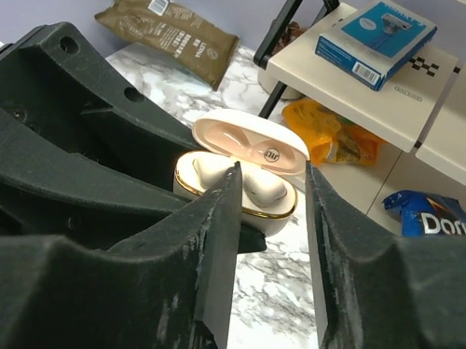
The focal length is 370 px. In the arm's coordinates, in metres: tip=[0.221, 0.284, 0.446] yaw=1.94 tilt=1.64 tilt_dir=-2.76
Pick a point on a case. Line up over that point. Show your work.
Case: pixel (254, 141)
Going straight down, the gripper lands at: (271, 182)
Offset right in the picture: about -0.008 m
Offset up in the picture: about 0.017 m
Picture right, in the arm's axes = (cos(yaw), sin(yaw)) = (cos(1.94), sin(1.94)) = (-0.361, 0.933)
Picture up, in the arm's axes = (-sin(yaw), cos(yaw)) = (-0.933, -0.361)
Move = offset right * picture right + offset up * picture up = -0.008 * (-0.361, 0.933) + 0.017 * (-0.933, -0.361) = (-0.013, -0.014) m
New position = tip + move = (0.221, 0.284) + (-0.013, -0.014) = (0.208, 0.270) m
Distance to move = sqrt((-0.013)^2 + (-0.014)^2) = 0.019 m
Lined up already (within 0.02 m)? 0.019 < 0.02, so yes
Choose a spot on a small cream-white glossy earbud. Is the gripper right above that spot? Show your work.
Small cream-white glossy earbud: pixel (265, 188)
Going straight down, the gripper lands at: (271, 182)
Offset right in the picture: about -0.002 m
Offset up in the picture: about -0.003 m
Picture right, in the arm's axes = (cos(yaw), sin(yaw)) = (cos(1.94), sin(1.94)) = (-0.361, 0.933)
Picture up, in the arm's axes = (-sin(yaw), cos(yaw)) = (-0.933, -0.361)
Move = offset right * picture right + offset up * picture up = -0.002 * (-0.361, 0.933) + (-0.003) * (-0.933, -0.361) = (0.004, -0.001) m
New position = tip + move = (0.221, 0.284) + (0.004, -0.001) = (0.225, 0.283) m
Distance to move = sqrt(0.004^2 + (-0.001)^2) = 0.004 m
Lined up (within 0.02 m)? 0.004 < 0.02, so yes
